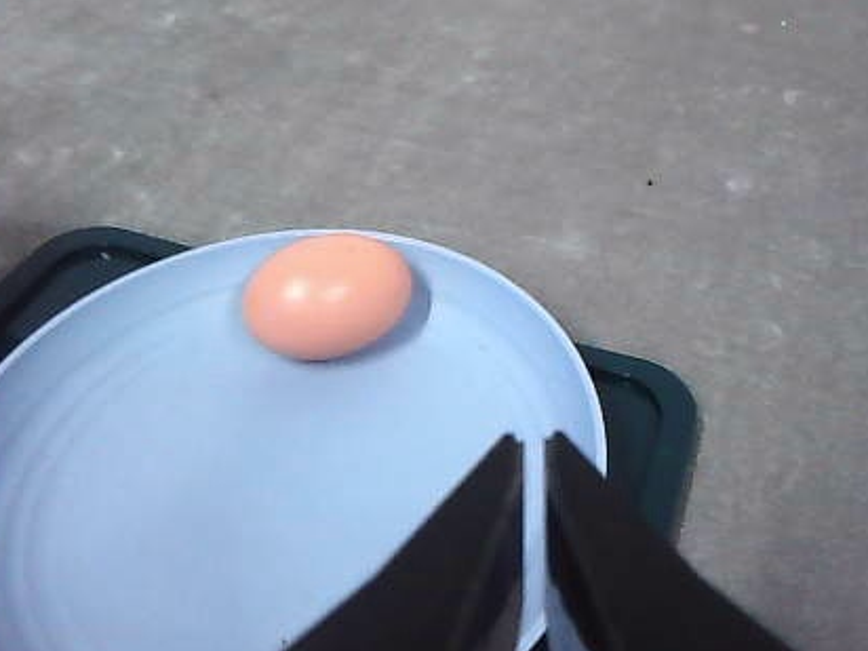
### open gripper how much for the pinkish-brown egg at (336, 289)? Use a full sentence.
The width of the pinkish-brown egg at (336, 289) is 5.6 cm.

